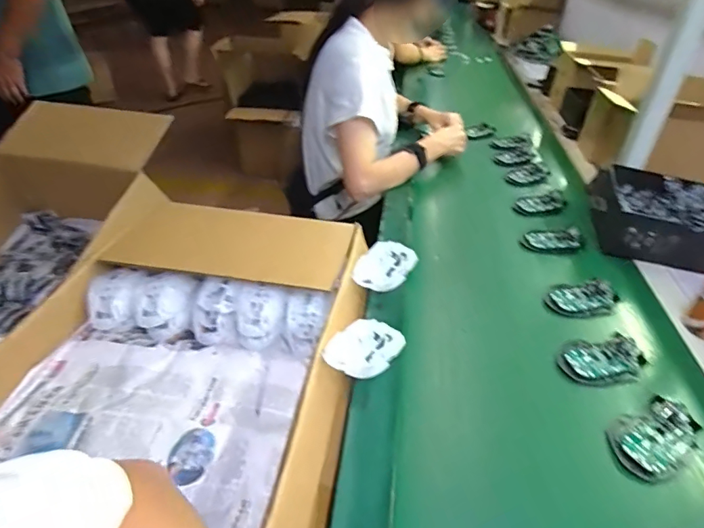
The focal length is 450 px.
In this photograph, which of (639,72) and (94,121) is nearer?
(639,72)

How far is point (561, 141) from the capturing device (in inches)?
47.68

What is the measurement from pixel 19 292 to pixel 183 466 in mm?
748

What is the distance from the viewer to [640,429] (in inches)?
18.60

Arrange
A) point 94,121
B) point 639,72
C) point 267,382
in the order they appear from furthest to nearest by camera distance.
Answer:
point 94,121 → point 639,72 → point 267,382

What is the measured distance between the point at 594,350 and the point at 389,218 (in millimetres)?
434

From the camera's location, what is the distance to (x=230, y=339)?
64.4 centimetres

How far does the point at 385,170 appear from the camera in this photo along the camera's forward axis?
91.0cm

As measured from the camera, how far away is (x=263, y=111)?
233.2cm

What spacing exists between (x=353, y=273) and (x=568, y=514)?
388 millimetres

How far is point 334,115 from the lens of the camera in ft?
3.061

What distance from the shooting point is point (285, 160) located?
7.913ft

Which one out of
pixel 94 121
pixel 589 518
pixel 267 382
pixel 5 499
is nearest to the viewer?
pixel 5 499

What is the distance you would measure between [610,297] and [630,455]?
0.889 ft

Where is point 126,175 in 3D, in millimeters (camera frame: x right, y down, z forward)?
(-491, -194, 1019)

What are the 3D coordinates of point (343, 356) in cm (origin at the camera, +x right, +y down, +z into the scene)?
(-0.8, 10.8, 52.4)

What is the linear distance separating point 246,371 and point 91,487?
0.298 m

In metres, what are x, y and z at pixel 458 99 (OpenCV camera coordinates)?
(0.448, -0.687, 1.831)

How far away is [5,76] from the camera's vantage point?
141.3 cm

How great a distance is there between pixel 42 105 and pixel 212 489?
1.045m

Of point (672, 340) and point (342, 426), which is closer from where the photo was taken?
point (342, 426)

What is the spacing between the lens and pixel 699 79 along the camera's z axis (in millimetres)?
873
